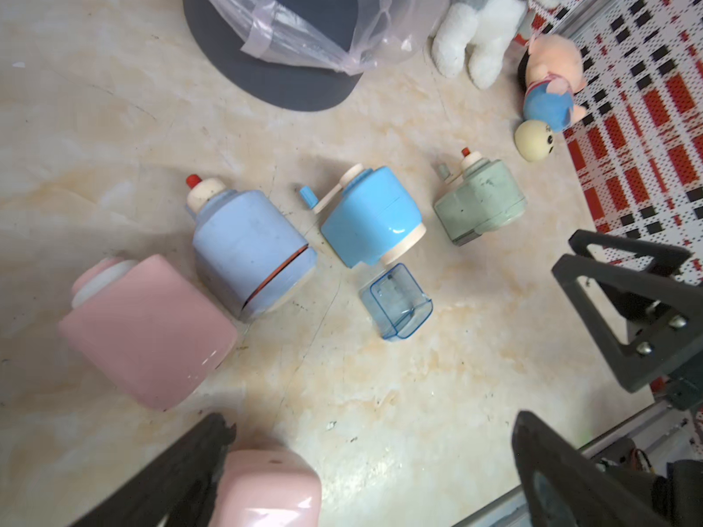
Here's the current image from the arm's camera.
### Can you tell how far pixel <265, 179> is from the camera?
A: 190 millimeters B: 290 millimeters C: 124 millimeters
B

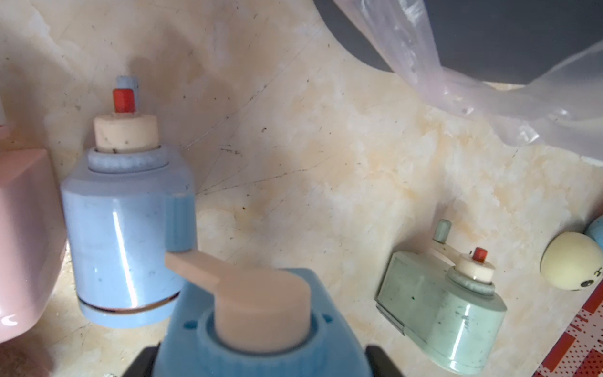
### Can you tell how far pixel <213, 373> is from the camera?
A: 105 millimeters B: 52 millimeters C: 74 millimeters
C

